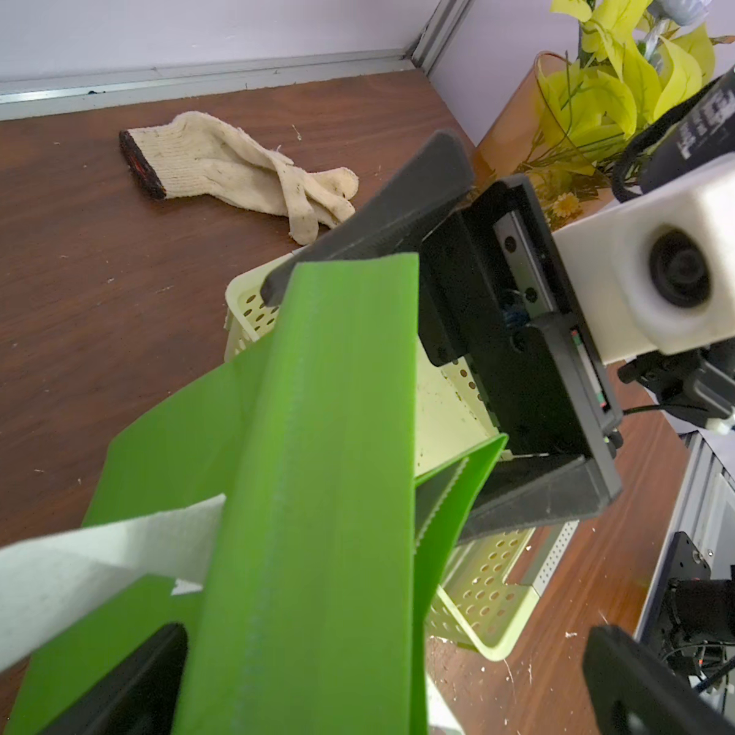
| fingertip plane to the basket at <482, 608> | 15 cm. |
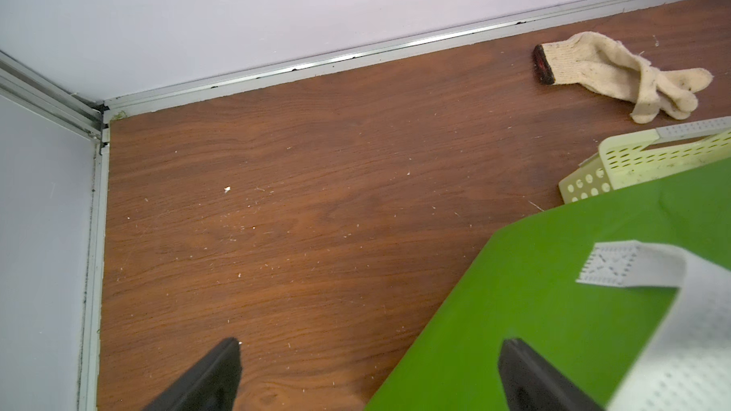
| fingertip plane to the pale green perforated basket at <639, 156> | 23 cm. |
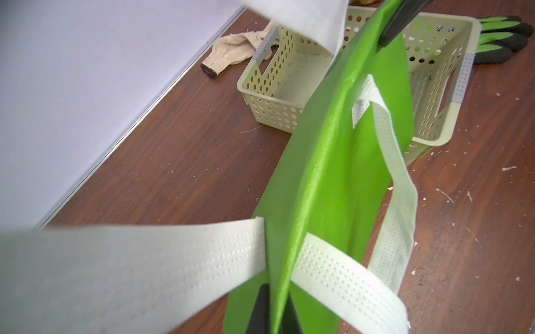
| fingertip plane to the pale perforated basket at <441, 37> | 29 cm. |
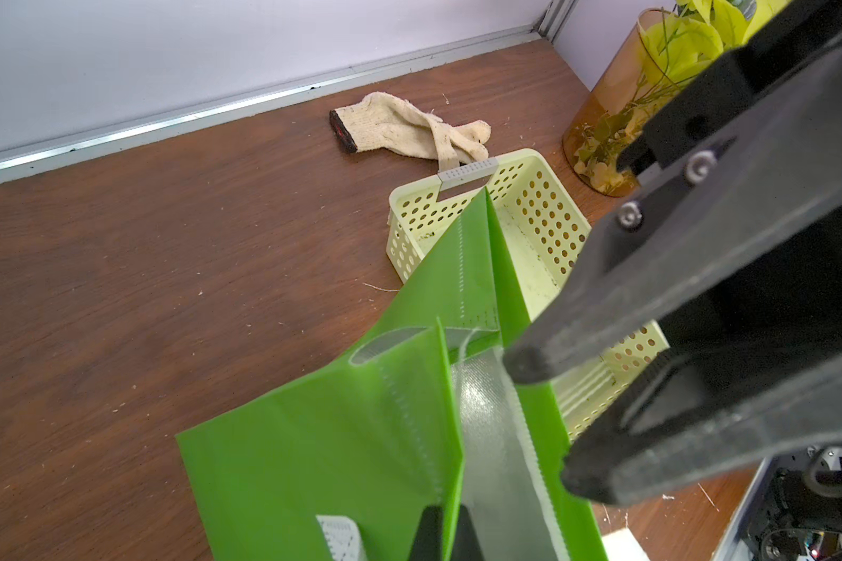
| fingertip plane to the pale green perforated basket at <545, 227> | 39 cm. |
